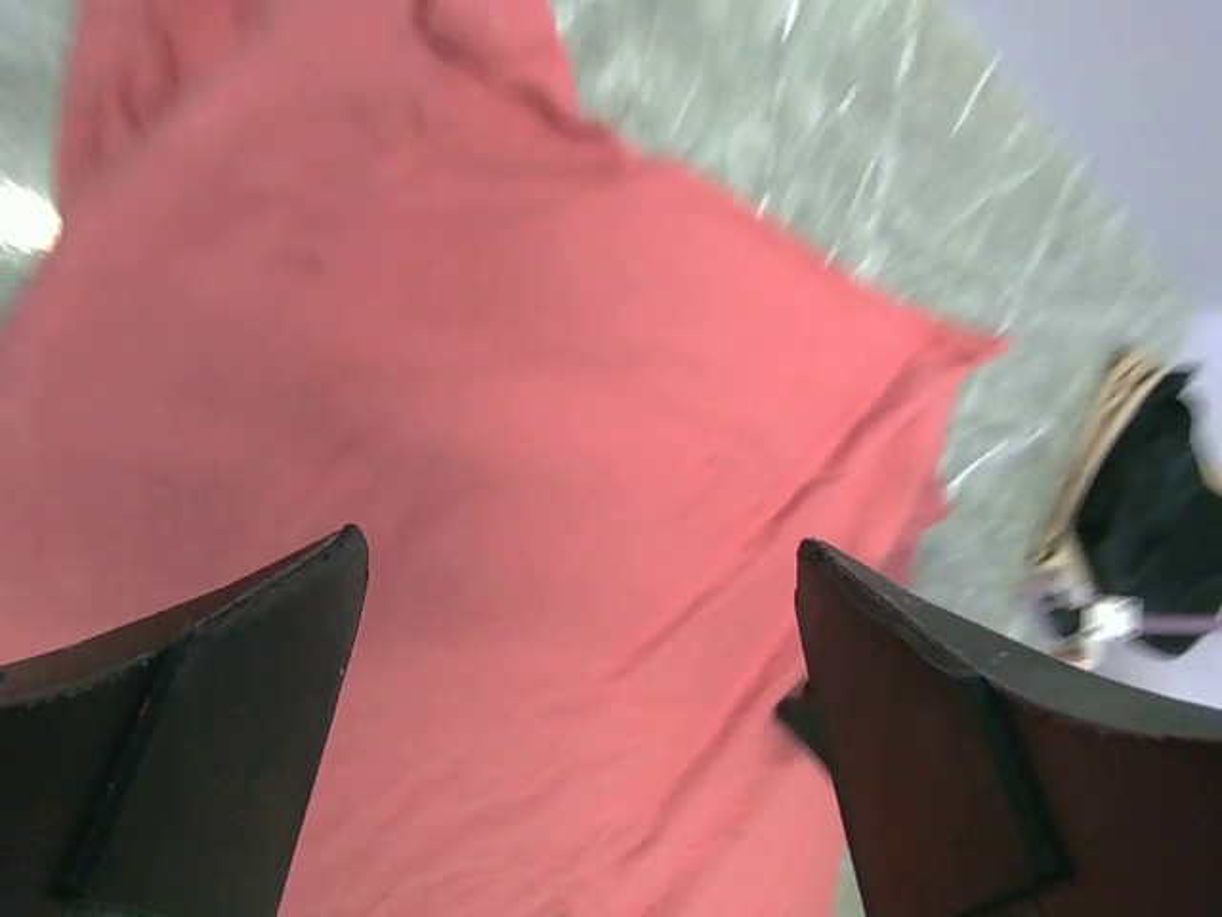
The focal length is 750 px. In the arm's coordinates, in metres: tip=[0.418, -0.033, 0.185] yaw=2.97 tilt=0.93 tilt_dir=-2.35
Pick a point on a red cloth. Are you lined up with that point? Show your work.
Red cloth: pixel (358, 281)
Spot straight below the gripper: (324, 449)
Offset right in the image ≈ 0.015 m
Offset up in the image ≈ 0.062 m
Image right, in the arm's axes = (cos(yaw), sin(yaw)) = (cos(2.97), sin(2.97)) = (-0.985, 0.171)
Image up, in the arm's axes = (-sin(yaw), cos(yaw)) = (-0.171, -0.985)
Move = offset right × image right + offset up × image up = 0.015 × (-0.985, 0.171) + 0.062 × (-0.171, -0.985) = (-0.025, -0.059) m
New position = tip + move = (0.418, -0.033) + (-0.025, -0.059) = (0.393, -0.092) m
Distance to move = √((-0.025)² + (-0.059)²) = 0.064 m
Lined up (within 0.02 m)? 0.064 ≥ 0.02, so no
